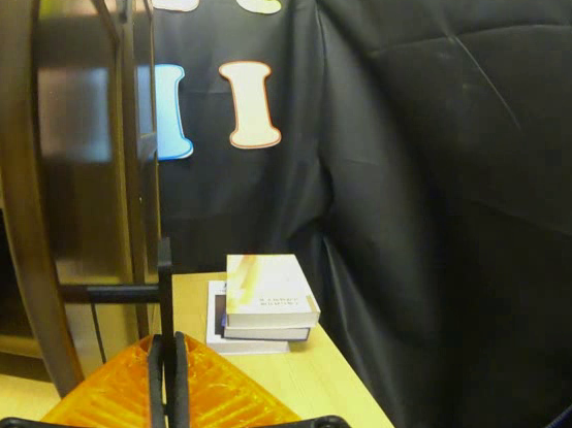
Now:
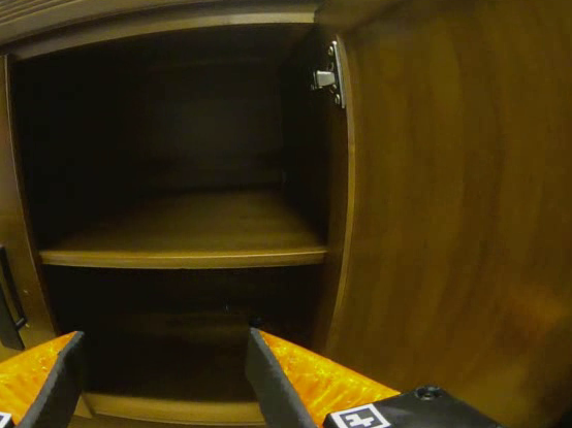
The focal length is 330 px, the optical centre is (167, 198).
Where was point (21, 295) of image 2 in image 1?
out of view
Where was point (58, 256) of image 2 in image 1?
out of view
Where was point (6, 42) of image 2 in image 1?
out of view
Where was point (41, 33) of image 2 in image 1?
out of view
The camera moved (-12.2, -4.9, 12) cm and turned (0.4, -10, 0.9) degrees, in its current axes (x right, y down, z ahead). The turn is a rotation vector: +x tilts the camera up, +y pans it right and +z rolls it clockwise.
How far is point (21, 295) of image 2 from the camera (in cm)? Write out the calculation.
In image 1: out of view, so can't triangulate
Depth ~ 30.9 cm
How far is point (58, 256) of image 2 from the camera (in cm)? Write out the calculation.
In image 1: out of view, so can't triangulate
Depth ~ 30.2 cm
